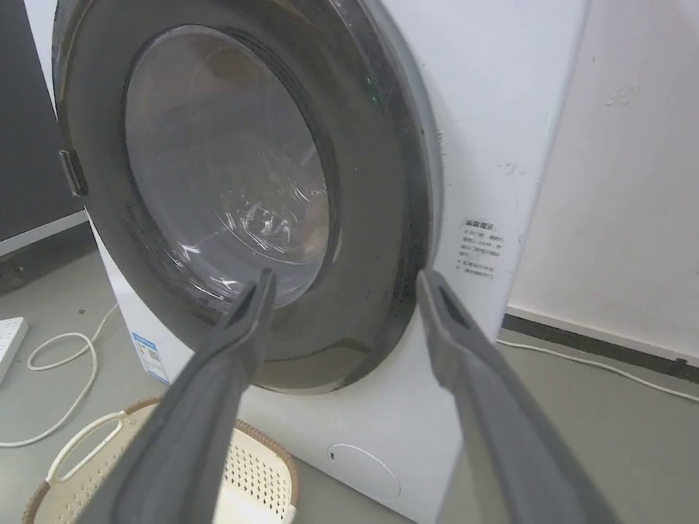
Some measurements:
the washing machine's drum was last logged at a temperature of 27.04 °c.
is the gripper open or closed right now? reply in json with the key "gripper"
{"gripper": "open"}
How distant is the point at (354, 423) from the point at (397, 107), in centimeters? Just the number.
38.9
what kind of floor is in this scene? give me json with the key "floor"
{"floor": "plain smooth grey floor"}
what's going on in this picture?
an open gripper is in front of a white front-loading washing machine with a dark round door, and there's a cream basket with a brown rim on the floor beside it.
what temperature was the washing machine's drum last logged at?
27.04 °c
